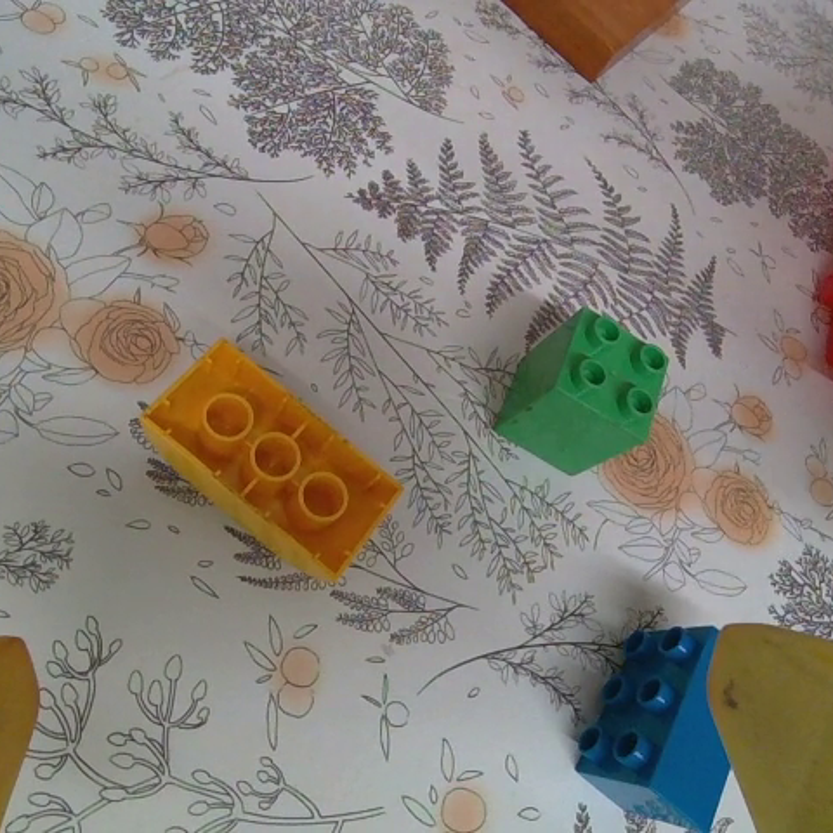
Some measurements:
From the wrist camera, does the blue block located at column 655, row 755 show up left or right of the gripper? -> Right.
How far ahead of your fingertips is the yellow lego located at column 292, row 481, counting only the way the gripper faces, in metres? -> 0.085 m.
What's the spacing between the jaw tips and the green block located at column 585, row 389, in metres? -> 0.119 m.
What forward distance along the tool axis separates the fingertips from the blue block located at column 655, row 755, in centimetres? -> 4.5 cm.
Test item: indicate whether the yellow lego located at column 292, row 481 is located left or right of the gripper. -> Left.
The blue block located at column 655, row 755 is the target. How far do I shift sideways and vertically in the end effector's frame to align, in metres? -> 0.073 m to the right, 0.078 m down.
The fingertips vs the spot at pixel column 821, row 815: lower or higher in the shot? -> Higher.
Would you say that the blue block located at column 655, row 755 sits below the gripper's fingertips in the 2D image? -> Yes.
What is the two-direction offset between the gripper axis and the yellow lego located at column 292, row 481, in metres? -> 0.020 m to the left, 0.022 m down.
